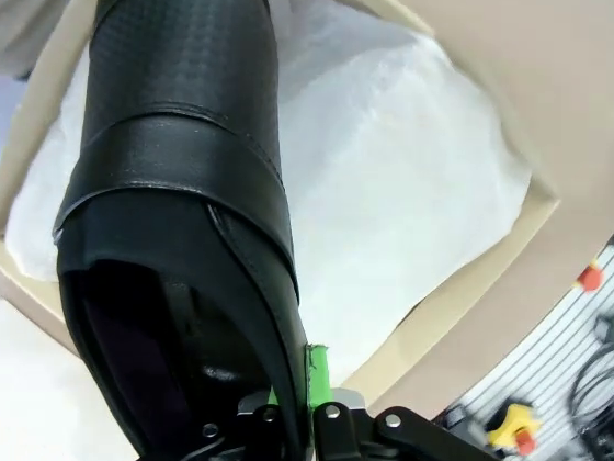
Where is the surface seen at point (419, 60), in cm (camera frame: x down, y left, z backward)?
(-10.1, -6.6, -21.6)

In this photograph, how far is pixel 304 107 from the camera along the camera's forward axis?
273mm

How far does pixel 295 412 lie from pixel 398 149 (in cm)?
18.9

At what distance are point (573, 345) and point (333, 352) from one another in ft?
1.70

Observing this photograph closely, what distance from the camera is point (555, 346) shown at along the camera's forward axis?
23.23 inches

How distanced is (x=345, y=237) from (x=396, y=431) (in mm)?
191

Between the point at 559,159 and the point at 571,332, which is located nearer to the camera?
the point at 559,159

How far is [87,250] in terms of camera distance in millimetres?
81

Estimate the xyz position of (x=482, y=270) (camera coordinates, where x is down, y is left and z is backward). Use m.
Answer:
(0.038, -0.172, -0.363)

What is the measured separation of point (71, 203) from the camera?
88mm

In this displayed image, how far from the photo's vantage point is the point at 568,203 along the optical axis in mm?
368

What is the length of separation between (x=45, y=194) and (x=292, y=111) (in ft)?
0.69

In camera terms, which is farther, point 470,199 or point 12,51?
point 12,51

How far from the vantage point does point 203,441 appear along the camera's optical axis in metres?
0.09

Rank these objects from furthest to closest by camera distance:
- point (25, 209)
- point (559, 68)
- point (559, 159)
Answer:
point (559, 159)
point (559, 68)
point (25, 209)

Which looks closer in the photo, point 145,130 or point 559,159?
point 145,130

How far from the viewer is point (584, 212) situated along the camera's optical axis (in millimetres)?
371

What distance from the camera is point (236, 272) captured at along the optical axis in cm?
8.5

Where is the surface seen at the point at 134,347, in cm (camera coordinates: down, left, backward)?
(3.6, 5.4, -11.2)

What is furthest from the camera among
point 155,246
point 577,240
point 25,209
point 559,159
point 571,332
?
point 571,332

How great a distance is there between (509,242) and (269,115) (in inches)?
12.41

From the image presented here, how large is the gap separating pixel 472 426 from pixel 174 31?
0.72 meters

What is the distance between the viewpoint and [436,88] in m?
0.23
